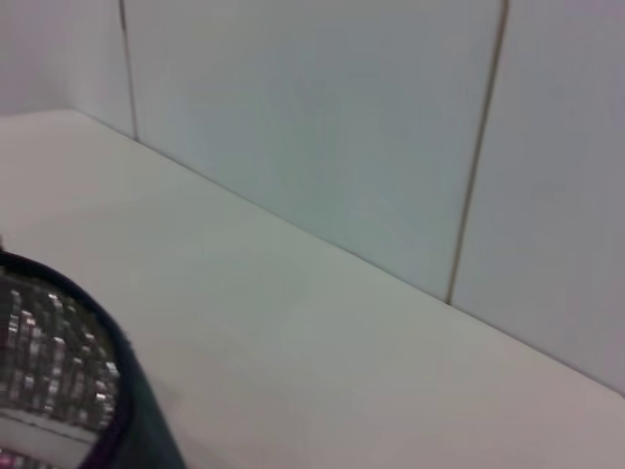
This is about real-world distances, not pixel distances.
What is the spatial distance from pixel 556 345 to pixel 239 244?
22.7 cm

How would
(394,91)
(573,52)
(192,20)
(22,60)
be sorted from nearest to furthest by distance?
1. (573,52)
2. (394,91)
3. (192,20)
4. (22,60)

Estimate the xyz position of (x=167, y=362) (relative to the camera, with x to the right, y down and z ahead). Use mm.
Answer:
(-82, 68, 320)

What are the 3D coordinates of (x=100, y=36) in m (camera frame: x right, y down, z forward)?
(-0.195, -0.178, 0.533)

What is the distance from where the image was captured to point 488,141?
32.0cm

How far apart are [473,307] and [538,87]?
143 mm

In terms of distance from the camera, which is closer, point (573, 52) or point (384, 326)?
point (573, 52)

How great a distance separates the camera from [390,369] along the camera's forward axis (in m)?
0.330

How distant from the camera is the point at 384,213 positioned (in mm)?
392

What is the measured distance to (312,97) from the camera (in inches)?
15.42

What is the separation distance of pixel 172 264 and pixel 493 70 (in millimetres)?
242

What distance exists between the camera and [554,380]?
13.20 inches

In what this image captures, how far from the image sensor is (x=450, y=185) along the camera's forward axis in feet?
1.141

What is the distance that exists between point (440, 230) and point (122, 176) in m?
0.309

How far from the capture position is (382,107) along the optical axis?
35.7cm

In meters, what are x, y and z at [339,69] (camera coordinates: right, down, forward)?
(0.013, -0.103, 0.368)

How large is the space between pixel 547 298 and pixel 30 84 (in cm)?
58.6

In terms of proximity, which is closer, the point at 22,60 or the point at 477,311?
the point at 477,311

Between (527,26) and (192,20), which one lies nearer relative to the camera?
(527,26)

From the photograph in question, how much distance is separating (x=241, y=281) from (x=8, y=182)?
0.251 meters

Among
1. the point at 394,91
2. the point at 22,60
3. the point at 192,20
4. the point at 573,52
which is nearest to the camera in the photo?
the point at 573,52

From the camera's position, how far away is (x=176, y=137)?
528 mm

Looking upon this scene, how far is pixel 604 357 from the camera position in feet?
1.069
